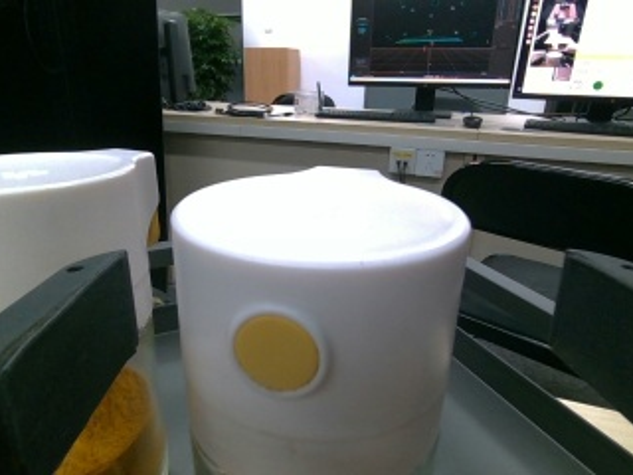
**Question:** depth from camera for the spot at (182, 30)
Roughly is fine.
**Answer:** 197 cm

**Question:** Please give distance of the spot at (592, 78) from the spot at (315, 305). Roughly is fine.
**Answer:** 169 cm

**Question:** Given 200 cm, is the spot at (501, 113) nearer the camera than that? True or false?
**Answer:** true

